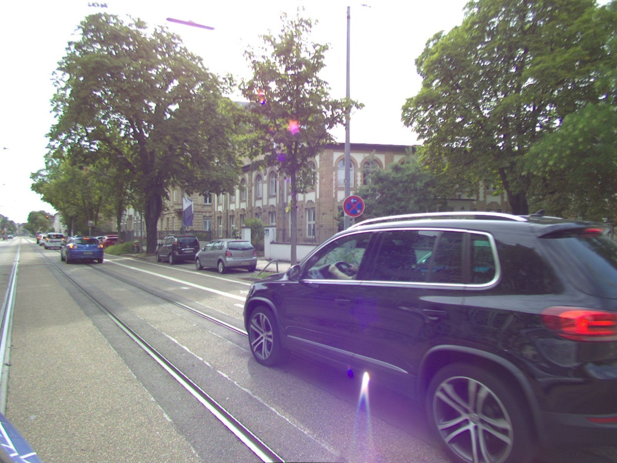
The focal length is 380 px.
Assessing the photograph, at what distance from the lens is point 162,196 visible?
26.8 metres

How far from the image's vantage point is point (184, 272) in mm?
17246

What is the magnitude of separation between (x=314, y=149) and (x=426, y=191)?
1038 cm

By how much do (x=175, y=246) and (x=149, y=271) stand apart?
4.02 metres

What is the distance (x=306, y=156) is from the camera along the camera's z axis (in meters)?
15.0

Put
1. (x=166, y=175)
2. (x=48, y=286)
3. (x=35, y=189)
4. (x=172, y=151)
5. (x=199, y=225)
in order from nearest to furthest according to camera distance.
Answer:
(x=48, y=286) → (x=166, y=175) → (x=172, y=151) → (x=199, y=225) → (x=35, y=189)

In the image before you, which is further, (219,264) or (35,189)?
(35,189)

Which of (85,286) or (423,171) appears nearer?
(85,286)

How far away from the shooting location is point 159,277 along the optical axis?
1425cm

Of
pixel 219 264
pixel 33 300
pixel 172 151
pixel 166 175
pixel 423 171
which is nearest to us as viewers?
pixel 33 300

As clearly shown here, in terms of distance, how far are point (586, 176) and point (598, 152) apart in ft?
4.61

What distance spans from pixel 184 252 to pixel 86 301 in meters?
12.6

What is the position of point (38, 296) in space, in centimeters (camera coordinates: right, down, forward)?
(-674, 157, 949)

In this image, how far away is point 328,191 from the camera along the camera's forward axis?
27866 millimetres

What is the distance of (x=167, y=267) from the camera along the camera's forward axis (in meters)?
20.8

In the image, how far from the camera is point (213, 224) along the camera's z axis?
43.7 meters

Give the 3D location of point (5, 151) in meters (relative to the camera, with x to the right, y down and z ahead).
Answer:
(-14.95, -3.83, 18.73)

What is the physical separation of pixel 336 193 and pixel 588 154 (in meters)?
15.1

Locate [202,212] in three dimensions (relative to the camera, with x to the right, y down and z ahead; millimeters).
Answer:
(-14575, -2545, 52466)

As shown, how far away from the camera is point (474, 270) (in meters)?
2.68

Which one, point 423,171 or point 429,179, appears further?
point 423,171

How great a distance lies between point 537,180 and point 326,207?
1344 cm

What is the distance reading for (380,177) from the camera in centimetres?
2271
